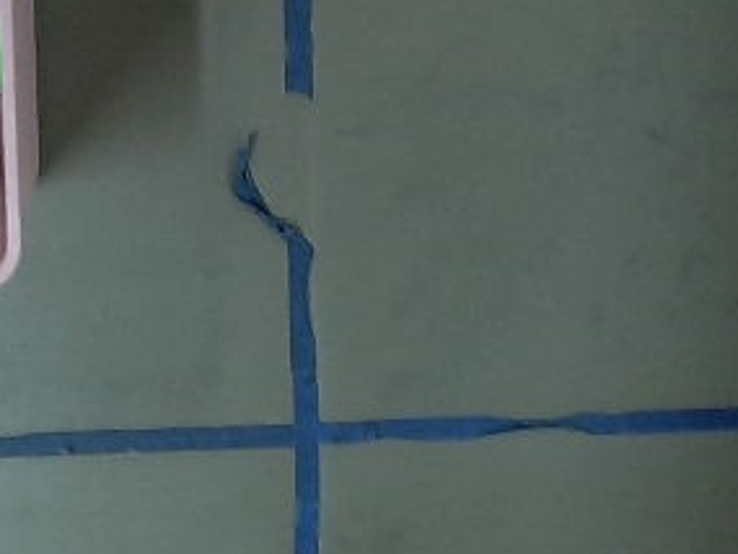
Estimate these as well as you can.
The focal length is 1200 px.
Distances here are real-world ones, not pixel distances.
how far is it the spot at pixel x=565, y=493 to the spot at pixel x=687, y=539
5.5 cm.
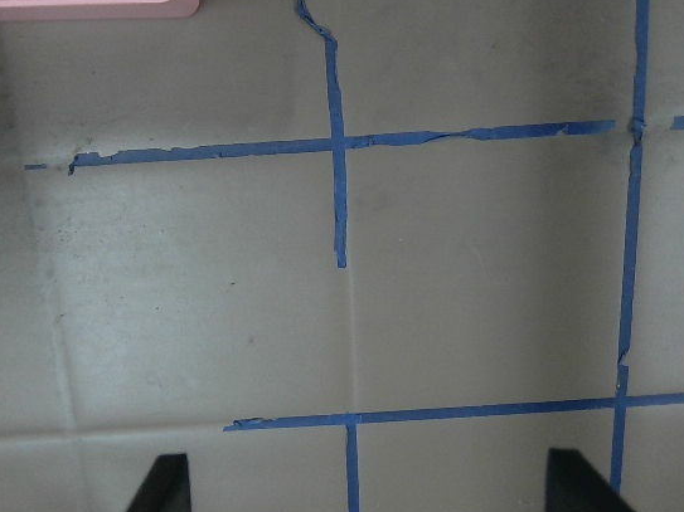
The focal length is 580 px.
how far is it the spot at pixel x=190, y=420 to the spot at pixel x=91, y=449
9.5 cm.
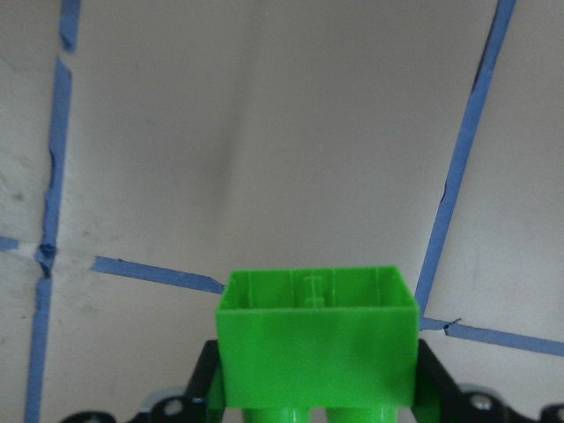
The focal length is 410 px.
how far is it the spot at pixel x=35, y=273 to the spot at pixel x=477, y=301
28.6 cm.
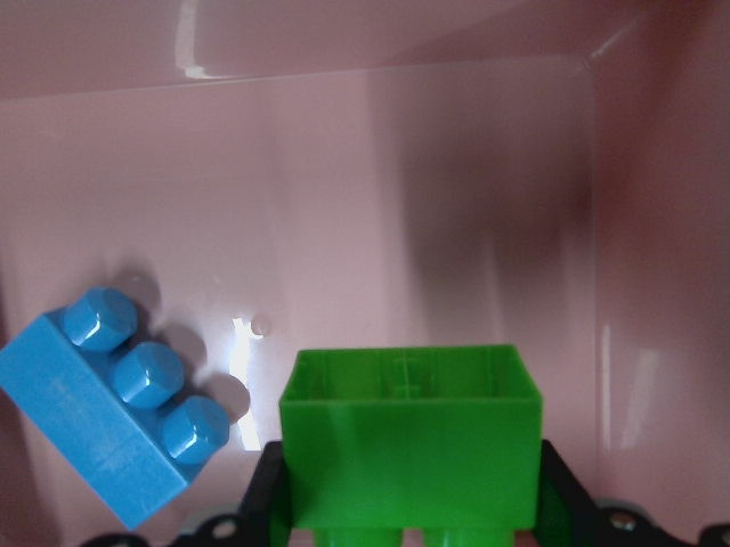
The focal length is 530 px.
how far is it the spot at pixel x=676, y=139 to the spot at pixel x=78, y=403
25.2 cm.
